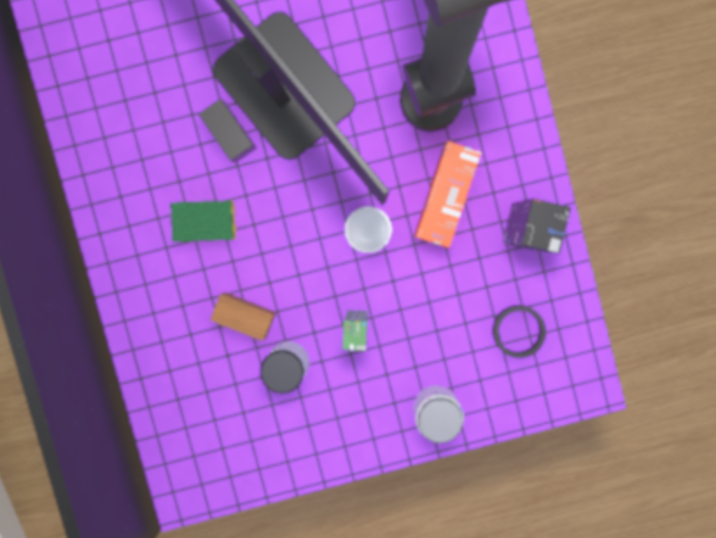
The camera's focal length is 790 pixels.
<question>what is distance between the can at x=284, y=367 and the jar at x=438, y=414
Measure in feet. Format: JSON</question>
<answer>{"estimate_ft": 0.9}</answer>
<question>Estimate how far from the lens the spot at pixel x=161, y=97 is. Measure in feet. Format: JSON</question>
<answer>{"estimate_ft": 4.7}</answer>
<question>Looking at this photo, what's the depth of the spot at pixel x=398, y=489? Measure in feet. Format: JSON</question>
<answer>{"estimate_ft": 7.4}</answer>
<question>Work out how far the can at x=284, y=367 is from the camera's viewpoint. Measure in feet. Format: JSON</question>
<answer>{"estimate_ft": 4.3}</answer>
